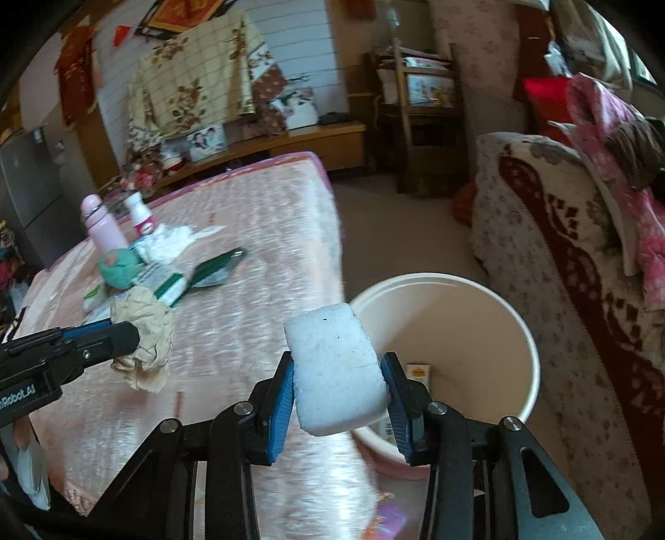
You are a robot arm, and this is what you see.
(1) If a tape measure were stretched from the small white bottle @ <139, 212> to the white foam block @ <340, 389>, which way would it unroll in the image, right or left?
Solution: Right
(2) If this image were a map with north pointing down, which of the small white bottle @ <139, 212> or the white foam block @ <340, 389> would lie further north?
Solution: The white foam block
(3) From the camera's view, does putting your hand on the right side of the white foam block @ <340, 389> and pushing move the white foam block @ <340, 389> toward the small white bottle @ <139, 212>?
Solution: Yes
